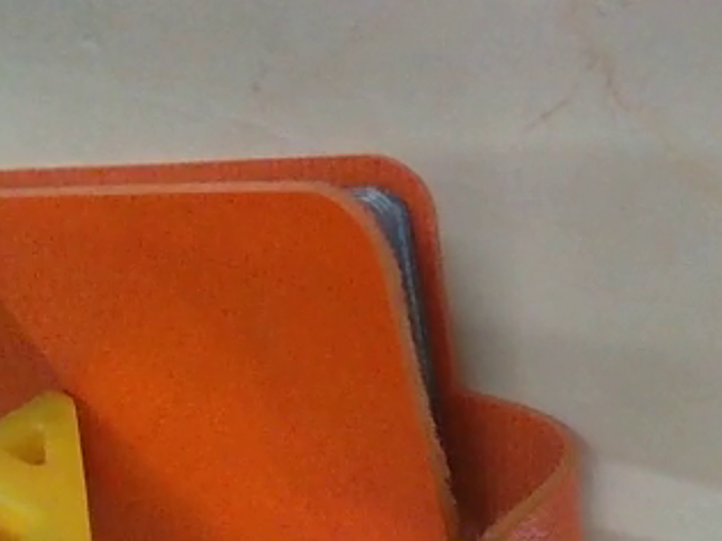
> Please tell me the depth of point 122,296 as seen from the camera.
11.2 cm or so.
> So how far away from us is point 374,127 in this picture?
That's 10.4 cm.
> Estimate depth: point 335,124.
Roughly 10.6 cm.
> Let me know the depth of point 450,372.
Somewhere near 11.0 cm.
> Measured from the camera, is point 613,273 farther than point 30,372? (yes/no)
No
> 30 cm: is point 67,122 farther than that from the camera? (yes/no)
No
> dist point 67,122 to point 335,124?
Approximately 3.9 cm.
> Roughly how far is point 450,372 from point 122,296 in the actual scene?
4.0 cm or so.
